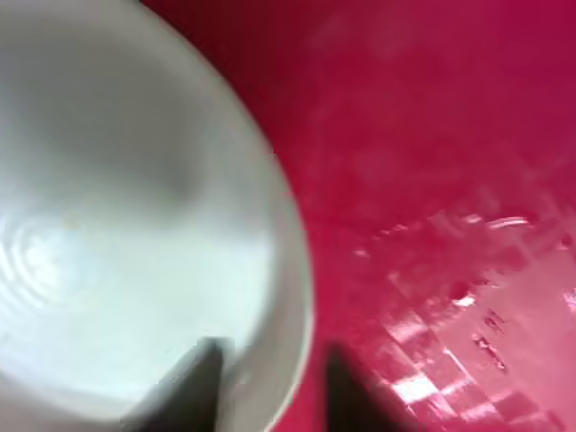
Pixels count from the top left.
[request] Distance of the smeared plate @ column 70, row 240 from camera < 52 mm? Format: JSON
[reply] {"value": false}
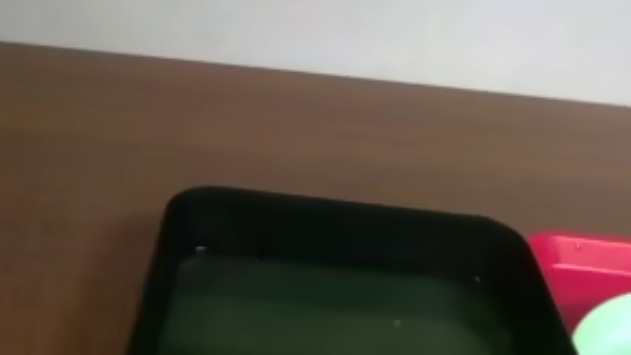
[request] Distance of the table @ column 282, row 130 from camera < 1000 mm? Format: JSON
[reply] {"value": true}
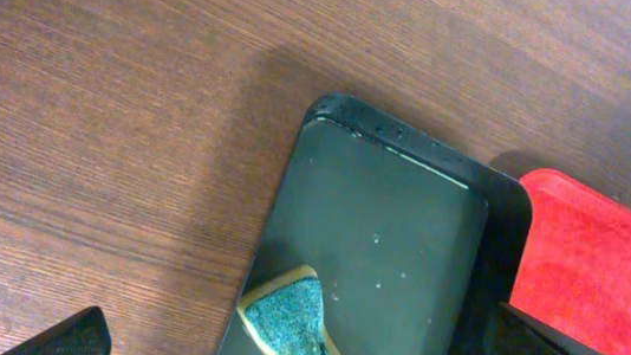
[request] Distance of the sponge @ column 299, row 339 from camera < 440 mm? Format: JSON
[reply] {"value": true}
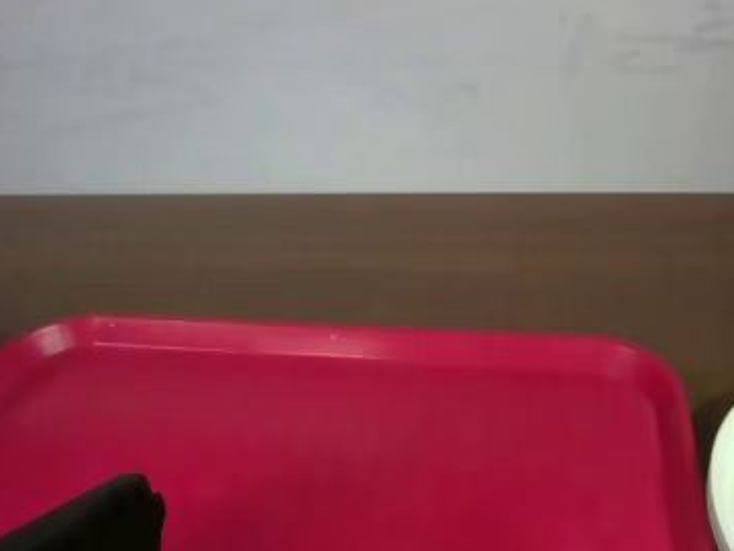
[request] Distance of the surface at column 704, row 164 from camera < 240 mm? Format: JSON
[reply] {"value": false}
